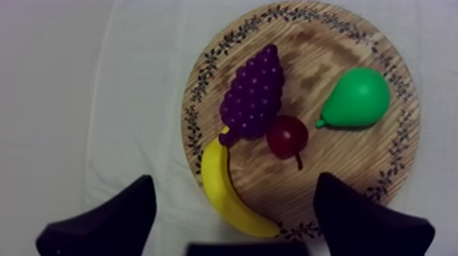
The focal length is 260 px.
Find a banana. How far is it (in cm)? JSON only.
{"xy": [242, 218], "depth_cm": 31.7}
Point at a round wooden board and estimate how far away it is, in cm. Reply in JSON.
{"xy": [328, 41], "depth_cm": 31.5}
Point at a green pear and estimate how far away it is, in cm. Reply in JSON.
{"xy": [355, 107], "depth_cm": 25.7}
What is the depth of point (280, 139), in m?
0.30
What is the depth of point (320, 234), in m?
0.31
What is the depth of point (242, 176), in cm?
36.1
